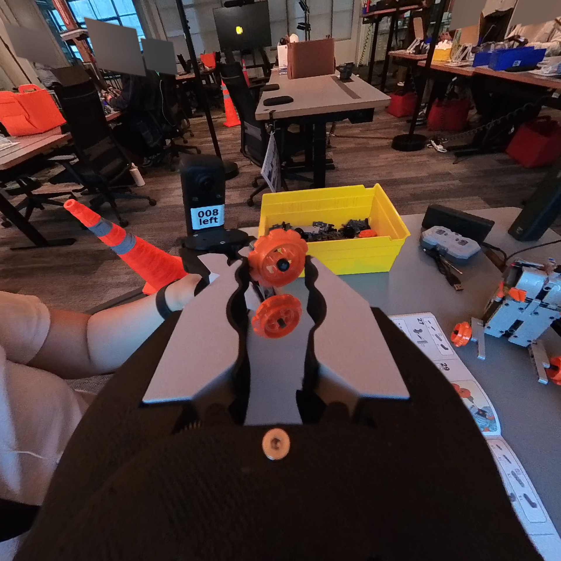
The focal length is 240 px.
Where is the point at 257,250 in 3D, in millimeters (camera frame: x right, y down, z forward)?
(-13, -17, 135)

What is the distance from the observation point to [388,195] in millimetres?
2126

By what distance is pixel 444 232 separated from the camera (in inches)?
20.12

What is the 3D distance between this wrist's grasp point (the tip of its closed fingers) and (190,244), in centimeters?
14.0

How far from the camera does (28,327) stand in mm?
326

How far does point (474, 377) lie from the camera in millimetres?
337

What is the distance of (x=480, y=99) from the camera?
265.4cm

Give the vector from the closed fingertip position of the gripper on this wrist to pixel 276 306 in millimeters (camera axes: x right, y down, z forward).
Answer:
(-1, 31, 11)

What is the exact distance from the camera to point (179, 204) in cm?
239.4

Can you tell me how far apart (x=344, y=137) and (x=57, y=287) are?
3.618 meters

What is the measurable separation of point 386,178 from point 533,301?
7.831 feet

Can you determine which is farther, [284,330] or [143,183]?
[143,183]

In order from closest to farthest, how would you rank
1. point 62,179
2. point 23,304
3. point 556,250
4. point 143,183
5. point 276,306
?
point 276,306
point 23,304
point 556,250
point 62,179
point 143,183

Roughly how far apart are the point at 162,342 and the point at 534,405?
457 mm

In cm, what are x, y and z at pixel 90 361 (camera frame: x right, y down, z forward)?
(-31.3, 13.3, 38.7)

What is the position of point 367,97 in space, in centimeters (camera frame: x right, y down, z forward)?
(49.6, -104.3, 134.4)

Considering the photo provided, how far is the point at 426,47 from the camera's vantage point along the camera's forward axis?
3035 millimetres

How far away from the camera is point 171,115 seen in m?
2.783

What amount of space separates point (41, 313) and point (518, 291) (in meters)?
0.654

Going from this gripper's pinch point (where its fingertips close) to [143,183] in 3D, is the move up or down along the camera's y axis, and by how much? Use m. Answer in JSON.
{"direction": "up", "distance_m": 1.151}

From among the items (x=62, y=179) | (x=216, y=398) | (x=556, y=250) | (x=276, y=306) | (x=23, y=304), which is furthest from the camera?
(x=62, y=179)

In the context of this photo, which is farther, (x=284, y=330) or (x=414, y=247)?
(x=414, y=247)

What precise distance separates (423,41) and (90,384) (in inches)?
198.95

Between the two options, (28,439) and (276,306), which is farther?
(28,439)

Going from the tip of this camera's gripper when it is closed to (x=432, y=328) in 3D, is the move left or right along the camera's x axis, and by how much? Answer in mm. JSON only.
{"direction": "right", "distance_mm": 257}

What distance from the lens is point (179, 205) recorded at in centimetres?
236.3

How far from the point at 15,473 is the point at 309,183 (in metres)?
2.546
